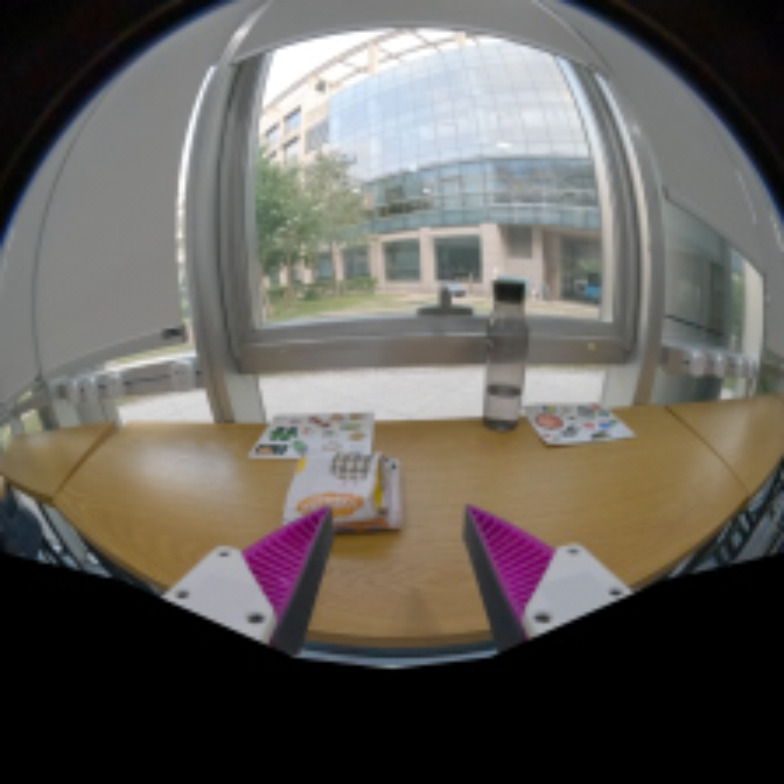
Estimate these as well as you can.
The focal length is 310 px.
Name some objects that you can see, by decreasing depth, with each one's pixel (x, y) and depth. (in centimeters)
1. sticker sheet: [292, 435], 53.7 cm
2. sticker sheet: [572, 421], 51.7 cm
3. clear water bottle: [505, 327], 45.1 cm
4. white snack bag: [362, 491], 33.6 cm

